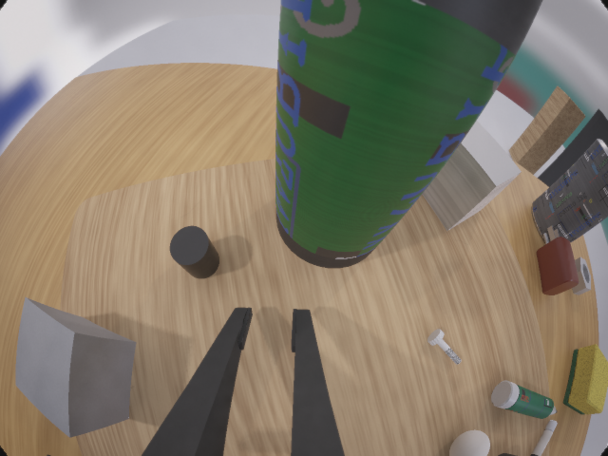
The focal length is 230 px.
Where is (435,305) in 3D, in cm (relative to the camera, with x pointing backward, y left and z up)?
(-11.6, -7.7, -4.5)

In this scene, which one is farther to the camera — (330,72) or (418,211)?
(418,211)

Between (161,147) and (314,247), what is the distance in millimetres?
150

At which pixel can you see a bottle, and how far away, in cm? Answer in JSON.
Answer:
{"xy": [378, 109], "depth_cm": 4.1}

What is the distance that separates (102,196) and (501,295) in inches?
12.05

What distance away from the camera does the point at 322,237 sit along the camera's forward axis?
94 millimetres

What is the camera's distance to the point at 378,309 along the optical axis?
11.4cm

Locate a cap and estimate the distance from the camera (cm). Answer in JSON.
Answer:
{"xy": [195, 252], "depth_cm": 9.6}

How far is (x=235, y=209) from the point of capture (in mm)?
134

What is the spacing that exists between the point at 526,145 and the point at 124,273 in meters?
2.506

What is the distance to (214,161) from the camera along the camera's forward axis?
0.501 feet

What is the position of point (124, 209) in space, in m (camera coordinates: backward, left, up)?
(-0.126, 0.122, 0.013)

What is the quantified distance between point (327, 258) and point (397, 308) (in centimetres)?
4.9

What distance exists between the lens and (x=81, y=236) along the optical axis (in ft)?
0.367

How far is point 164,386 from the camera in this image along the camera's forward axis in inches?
3.25

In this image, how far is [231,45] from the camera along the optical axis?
194.0 centimetres

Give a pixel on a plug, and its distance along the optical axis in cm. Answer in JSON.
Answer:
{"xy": [556, 264], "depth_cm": 11.3}

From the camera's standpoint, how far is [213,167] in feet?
0.491

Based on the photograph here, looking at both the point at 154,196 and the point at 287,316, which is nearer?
the point at 287,316

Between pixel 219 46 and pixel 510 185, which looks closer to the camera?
pixel 510 185

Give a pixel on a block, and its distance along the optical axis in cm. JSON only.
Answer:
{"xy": [91, 358], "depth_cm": 5.5}

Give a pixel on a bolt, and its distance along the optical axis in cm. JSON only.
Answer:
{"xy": [443, 346], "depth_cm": 9.9}
